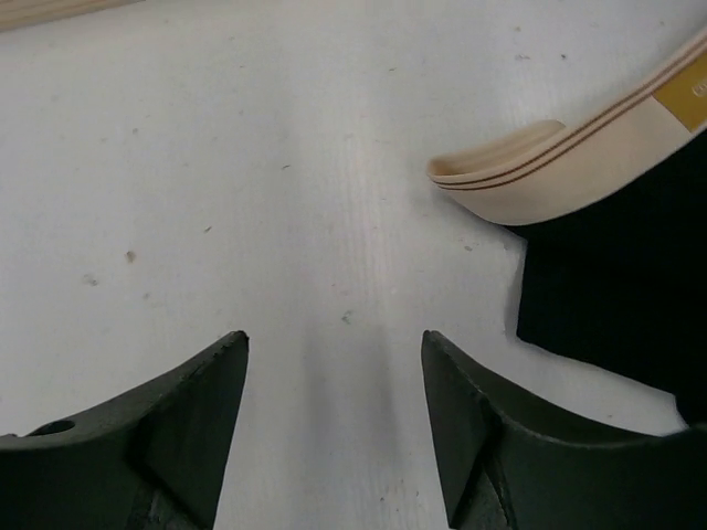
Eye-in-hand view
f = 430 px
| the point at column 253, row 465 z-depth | 220 millimetres |
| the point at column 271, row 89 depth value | 235 millimetres |
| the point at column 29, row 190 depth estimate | 253 millimetres |
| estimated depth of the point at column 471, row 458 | 92 millimetres |
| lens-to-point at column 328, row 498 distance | 214 millimetres |
